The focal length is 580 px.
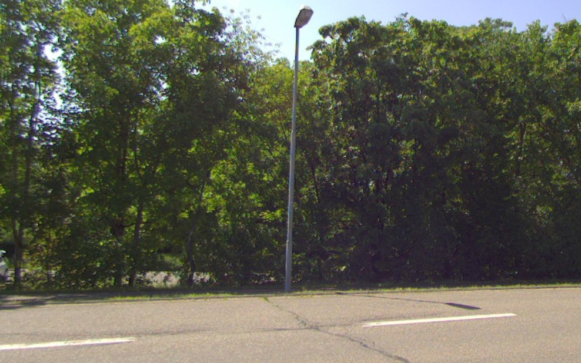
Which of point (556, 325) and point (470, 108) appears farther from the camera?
point (470, 108)

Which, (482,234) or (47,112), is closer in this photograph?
(47,112)

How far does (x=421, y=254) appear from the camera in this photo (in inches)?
755

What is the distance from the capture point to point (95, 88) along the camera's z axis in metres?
15.4

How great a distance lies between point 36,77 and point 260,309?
1273cm

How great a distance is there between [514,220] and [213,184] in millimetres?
10689

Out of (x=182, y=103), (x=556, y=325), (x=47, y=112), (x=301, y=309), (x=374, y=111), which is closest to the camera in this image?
(x=556, y=325)

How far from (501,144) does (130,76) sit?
40.8 ft

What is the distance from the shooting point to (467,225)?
65.0ft

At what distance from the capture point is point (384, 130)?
17.8m

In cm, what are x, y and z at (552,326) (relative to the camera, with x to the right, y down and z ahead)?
(362, 192, 758)

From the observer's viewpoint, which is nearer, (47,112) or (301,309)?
(301,309)

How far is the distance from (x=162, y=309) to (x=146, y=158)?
421 inches

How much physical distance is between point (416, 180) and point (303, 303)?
33.9 feet

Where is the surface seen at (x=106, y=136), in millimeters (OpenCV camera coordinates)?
(-5821, -1350, 19386)

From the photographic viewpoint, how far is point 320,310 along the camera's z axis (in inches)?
346

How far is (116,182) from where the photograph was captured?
1774 centimetres

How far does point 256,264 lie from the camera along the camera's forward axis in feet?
60.6

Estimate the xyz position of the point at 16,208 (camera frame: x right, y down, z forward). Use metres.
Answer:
(-7.70, 0.75, 17.30)

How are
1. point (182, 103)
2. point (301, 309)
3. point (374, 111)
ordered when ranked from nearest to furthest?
point (301, 309)
point (182, 103)
point (374, 111)

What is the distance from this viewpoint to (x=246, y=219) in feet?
63.6

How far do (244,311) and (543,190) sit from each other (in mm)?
15590

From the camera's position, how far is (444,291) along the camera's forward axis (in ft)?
37.3
